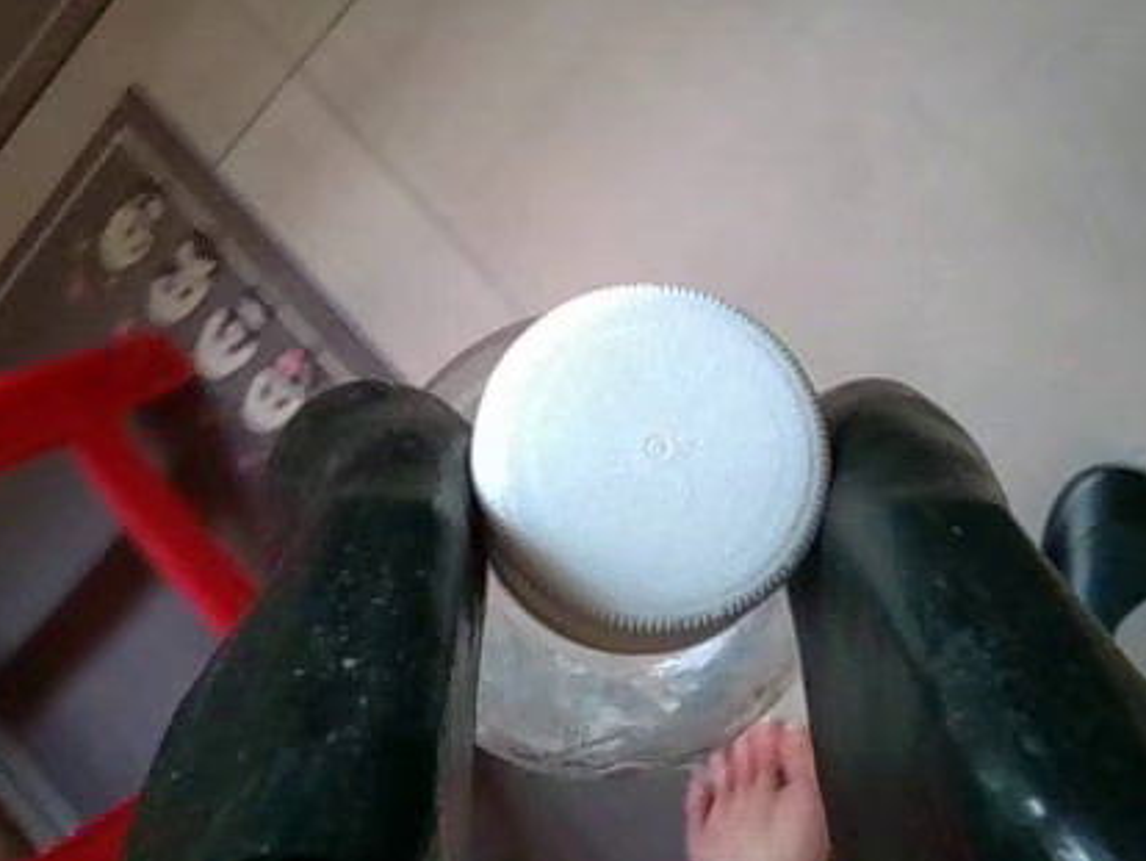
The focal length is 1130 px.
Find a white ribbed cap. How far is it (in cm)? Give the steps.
Position in the image: (649, 436)
Edge pixels: (606, 289), (694, 641)
Apparent span = sqrt((694 - 606)**2 + (641 - 289)**2) = 363 px
Actual span ~ 2.8 cm
Depth = focal length * actual span / apparent span = 1130 * 2.8 / 363 = 8.7 cm
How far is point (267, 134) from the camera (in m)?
0.761
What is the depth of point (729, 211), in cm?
67.0
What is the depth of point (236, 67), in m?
0.764
